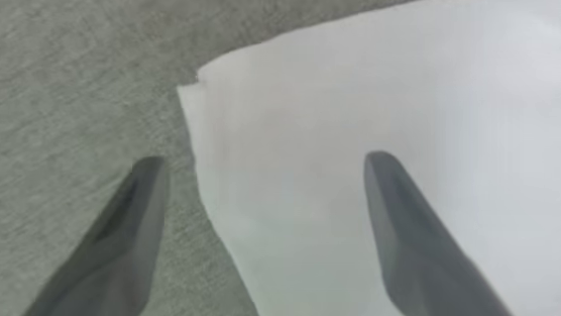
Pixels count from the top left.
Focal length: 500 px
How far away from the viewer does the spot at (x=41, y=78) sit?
It's roughly 129 millimetres from the lens.
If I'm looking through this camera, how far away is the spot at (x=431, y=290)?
The camera is 74 millimetres from the spot at (x=431, y=290).
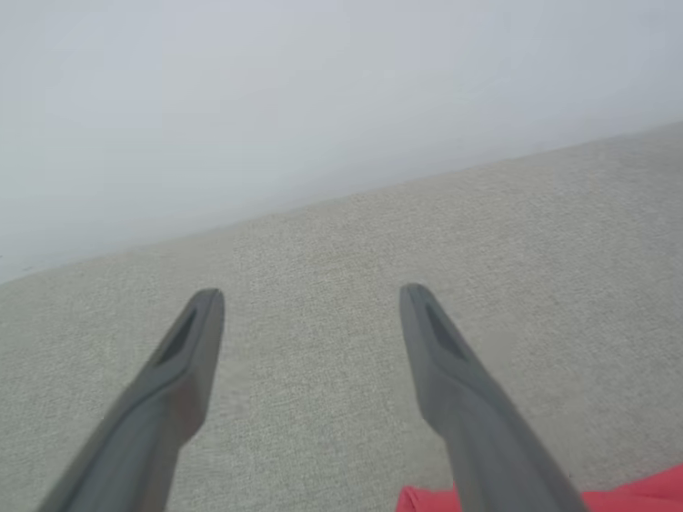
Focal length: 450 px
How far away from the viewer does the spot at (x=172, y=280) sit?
It's roughly 372 millimetres from the lens.
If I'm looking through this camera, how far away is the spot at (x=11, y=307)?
The camera is 383 millimetres from the spot at (x=11, y=307).
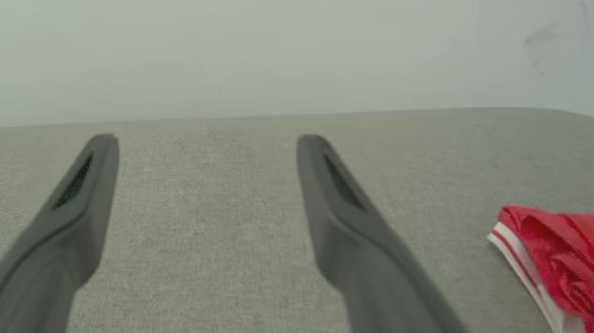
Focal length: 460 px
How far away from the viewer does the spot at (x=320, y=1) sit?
It's roughly 625 millimetres from the lens.
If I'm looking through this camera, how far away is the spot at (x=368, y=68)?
The camera is 678 millimetres from the spot at (x=368, y=68).
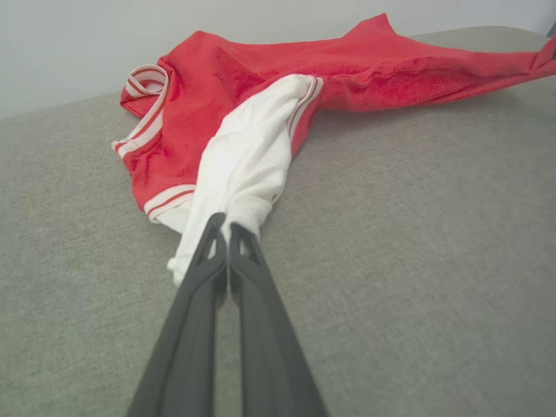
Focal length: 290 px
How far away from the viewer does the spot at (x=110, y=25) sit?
It's roughly 393 millimetres from the lens.
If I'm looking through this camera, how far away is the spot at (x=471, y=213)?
The camera is 217 millimetres from the spot at (x=471, y=213).
